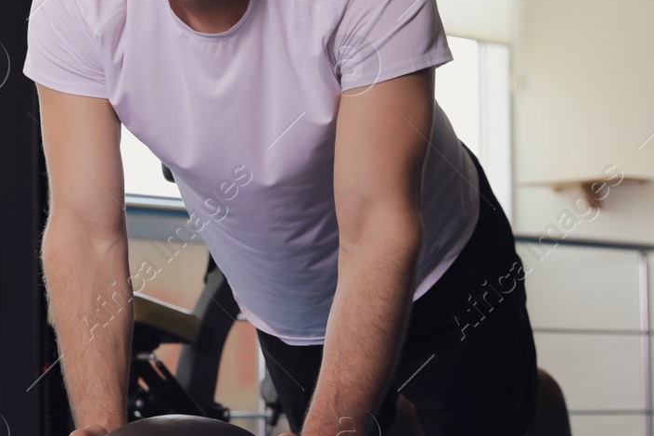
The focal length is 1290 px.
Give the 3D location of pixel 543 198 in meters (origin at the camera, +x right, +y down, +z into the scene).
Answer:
(1.00, -0.09, 6.19)

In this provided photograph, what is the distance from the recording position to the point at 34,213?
3533 millimetres

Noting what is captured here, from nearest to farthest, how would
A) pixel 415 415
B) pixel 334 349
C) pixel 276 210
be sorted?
1. pixel 334 349
2. pixel 276 210
3. pixel 415 415

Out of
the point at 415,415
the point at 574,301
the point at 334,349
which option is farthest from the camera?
the point at 574,301

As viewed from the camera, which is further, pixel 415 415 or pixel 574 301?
pixel 574 301

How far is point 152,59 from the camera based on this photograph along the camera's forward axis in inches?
56.8

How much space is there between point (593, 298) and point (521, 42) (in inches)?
51.0

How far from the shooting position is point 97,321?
1.41 m

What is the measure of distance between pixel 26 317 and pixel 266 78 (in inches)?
90.4

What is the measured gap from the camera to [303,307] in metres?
1.81

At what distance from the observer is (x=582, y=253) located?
19.7 feet

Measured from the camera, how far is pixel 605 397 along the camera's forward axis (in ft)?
19.4

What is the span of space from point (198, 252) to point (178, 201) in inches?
12.8

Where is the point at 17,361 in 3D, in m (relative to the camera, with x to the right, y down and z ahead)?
(-0.86, 0.40, 3.50)

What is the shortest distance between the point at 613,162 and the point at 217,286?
10.3 feet

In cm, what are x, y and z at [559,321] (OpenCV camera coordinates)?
(104, 47, 599)

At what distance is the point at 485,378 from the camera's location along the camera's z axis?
6.04ft

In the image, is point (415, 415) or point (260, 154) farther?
point (415, 415)

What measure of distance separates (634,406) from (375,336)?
4755 mm

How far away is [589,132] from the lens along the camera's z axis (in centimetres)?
609

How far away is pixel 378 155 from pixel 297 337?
584mm

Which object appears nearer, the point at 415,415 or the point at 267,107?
the point at 267,107

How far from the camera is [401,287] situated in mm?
1331
